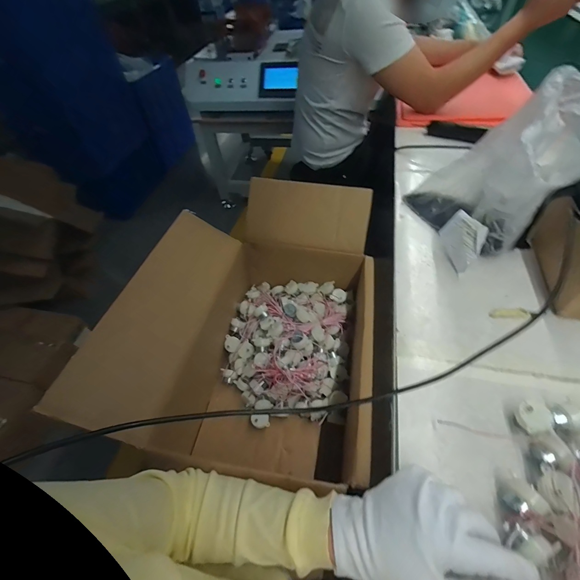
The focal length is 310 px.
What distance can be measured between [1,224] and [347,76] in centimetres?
111.9

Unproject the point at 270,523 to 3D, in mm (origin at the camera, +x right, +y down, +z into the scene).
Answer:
(-19, 233, 307)

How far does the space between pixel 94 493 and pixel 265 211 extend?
21.00 inches

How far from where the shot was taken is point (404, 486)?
293mm

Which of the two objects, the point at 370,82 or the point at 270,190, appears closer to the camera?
the point at 270,190

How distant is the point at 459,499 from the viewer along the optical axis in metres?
0.28

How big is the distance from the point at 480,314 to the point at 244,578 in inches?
17.28

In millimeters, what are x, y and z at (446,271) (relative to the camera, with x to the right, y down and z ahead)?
(253, -29, 496)

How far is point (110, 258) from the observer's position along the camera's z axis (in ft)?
4.61

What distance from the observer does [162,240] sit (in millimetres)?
558

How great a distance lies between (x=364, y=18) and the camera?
0.69 meters

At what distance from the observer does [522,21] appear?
66.6cm

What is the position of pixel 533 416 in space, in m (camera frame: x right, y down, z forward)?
(0.263, 0.136, 0.332)

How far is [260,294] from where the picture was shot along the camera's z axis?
719 mm

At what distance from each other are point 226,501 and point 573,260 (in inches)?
20.04

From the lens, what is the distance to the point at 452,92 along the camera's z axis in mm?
784

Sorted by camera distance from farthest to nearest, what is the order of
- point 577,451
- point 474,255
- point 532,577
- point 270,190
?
point 270,190 > point 474,255 > point 577,451 > point 532,577

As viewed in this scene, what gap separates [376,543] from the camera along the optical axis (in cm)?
26.8

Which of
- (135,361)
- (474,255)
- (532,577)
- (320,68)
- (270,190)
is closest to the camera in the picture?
(532,577)

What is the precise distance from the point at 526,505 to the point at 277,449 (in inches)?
14.69

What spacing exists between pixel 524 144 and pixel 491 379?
292mm

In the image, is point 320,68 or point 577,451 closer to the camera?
point 577,451
